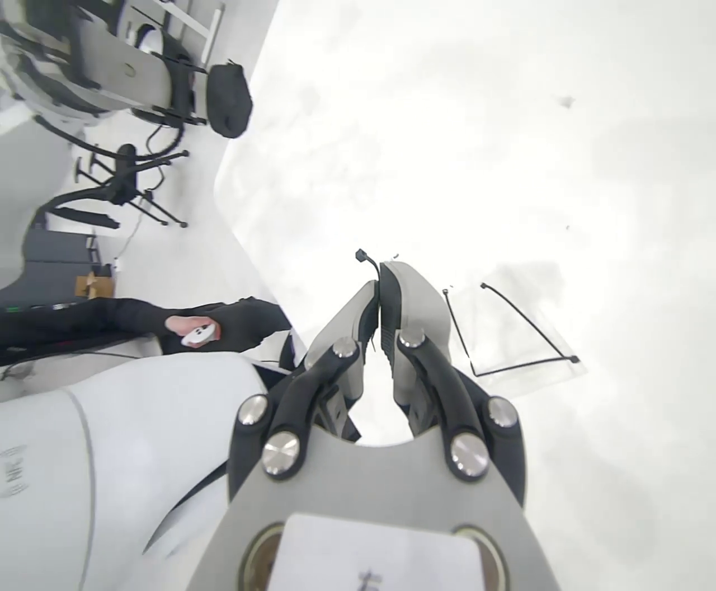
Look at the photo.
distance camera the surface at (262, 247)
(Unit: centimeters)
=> The surface at (262, 247) sits about 45.6 cm away.
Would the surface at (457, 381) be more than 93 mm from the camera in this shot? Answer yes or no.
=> No
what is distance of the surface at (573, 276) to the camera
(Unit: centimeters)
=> Approximately 20.8 cm.
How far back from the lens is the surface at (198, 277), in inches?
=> 82.9 in, roughly.
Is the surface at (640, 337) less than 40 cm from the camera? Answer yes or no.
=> Yes
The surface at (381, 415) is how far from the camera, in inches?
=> Its depth is about 12.1 in.
